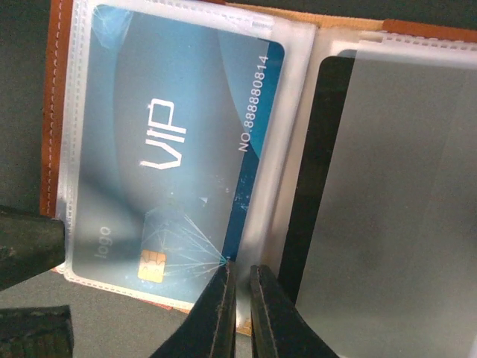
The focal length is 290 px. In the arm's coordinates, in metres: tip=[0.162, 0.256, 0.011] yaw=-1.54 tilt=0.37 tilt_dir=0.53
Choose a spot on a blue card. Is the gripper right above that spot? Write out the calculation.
Blue card: at (171, 149)
Where the gripper would land: (243, 281)
Error right in the image ≈ -0.020 m
Error up in the image ≈ 0.044 m
Image right, in the arm's axes = (cos(yaw), sin(yaw)) = (cos(-1.54), sin(-1.54)) = (0.031, -1.000)
Image up, in the arm's axes = (-sin(yaw), cos(yaw)) = (1.000, 0.031)
Move = error right × image right + error up × image up = -0.020 × (0.031, -1.000) + 0.044 × (1.000, 0.031) = (0.043, 0.021) m
Target = tip + move = (0.162, 0.256) + (0.043, 0.021) = (0.205, 0.277) m
Length of the move = √(0.043² + 0.021²) = 0.048 m
Lined up (within 0.02 m)? 0.048 ≥ 0.02, so no
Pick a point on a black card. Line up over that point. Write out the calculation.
Black card: at (320, 164)
Where the gripper would land: (243, 281)
Error right in the image ≈ 0.023 m
Error up in the image ≈ 0.038 m
Image right, in the arm's axes = (cos(yaw), sin(yaw)) = (cos(-1.54), sin(-1.54)) = (0.031, -1.000)
Image up, in the arm's axes = (-sin(yaw), cos(yaw)) = (1.000, 0.031)
Move = error right × image right + error up × image up = 0.023 × (0.031, -1.000) + 0.038 × (1.000, 0.031) = (0.039, -0.022) m
Target = tip + move = (0.162, 0.256) + (0.039, -0.022) = (0.201, 0.234) m
Length of the move = √(0.039² + (-0.022)²) = 0.045 m
Lined up before the move (within 0.02 m)? 0.045 ≥ 0.02, so no
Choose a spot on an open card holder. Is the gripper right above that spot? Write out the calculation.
Open card holder: at (54, 112)
Where the gripper would land: (243, 281)
Error right in the image ≈ -0.064 m
Error up in the image ≈ 0.056 m
Image right, in the arm's axes = (cos(yaw), sin(yaw)) = (cos(-1.54), sin(-1.54)) = (0.031, -1.000)
Image up, in the arm's axes = (-sin(yaw), cos(yaw)) = (1.000, 0.031)
Move = error right × image right + error up × image up = -0.064 × (0.031, -1.000) + 0.056 × (1.000, 0.031) = (0.054, 0.066) m
Target = tip + move = (0.162, 0.256) + (0.054, 0.066) = (0.216, 0.322) m
Length of the move = √(0.054² + 0.066²) = 0.085 m
Lined up (within 0.02 m)? 0.085 ≥ 0.02, so no
